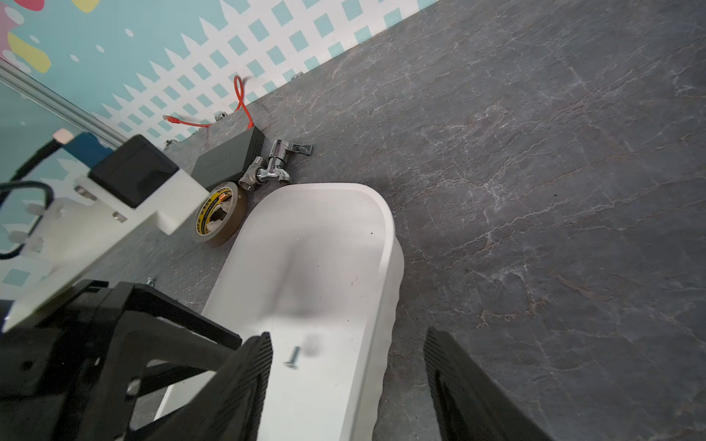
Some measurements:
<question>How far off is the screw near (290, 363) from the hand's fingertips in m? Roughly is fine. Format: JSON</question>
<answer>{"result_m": 0.16}</answer>
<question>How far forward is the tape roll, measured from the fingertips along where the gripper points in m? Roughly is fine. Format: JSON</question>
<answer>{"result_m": 0.26}</answer>
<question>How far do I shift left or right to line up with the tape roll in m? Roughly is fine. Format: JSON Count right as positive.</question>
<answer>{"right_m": -0.18}</answer>
